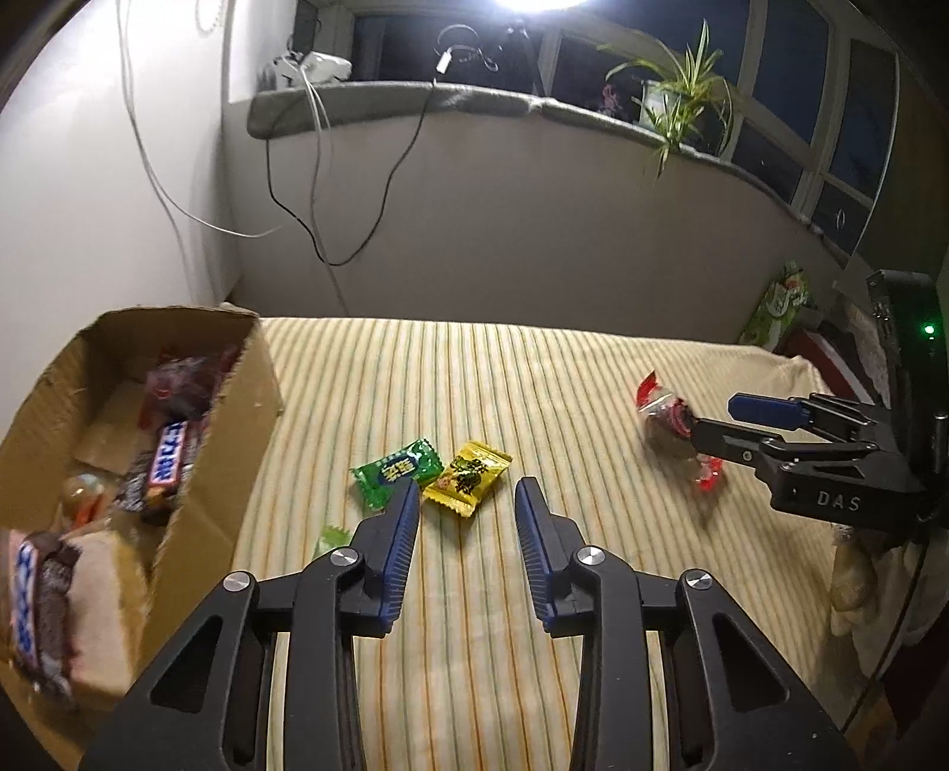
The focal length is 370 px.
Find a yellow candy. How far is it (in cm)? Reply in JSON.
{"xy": [459, 488], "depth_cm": 17.4}
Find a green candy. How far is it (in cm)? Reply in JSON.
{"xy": [416, 461], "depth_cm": 18.6}
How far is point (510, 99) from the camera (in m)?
0.394
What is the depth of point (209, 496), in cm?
11.4
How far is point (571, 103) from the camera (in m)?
0.921
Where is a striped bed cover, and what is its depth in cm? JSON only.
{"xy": [469, 686], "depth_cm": 11.5}
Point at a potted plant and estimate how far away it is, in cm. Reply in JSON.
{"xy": [670, 111], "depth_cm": 37.1}
